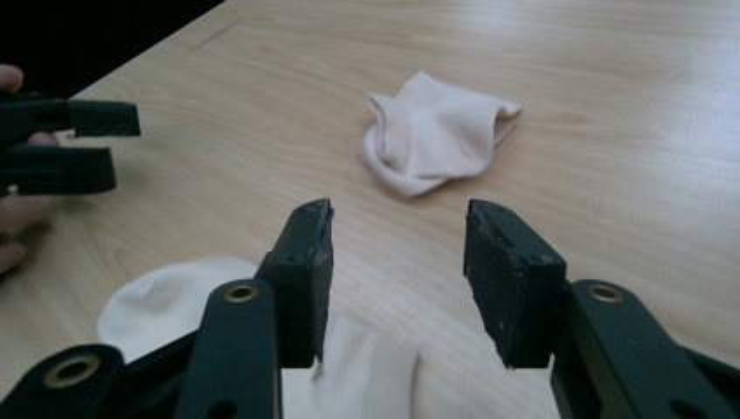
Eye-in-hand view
Looking at the picture, what's the actual width of the crumpled sock?
A. 4 cm
B. 8 cm
C. 1 cm
D. 2 cm
Answer: B. 8 cm
How far away from the viewer does the crumpled sock sit?
A. 38 cm
B. 8 cm
C. 22 cm
D. 13 cm
Answer: C. 22 cm
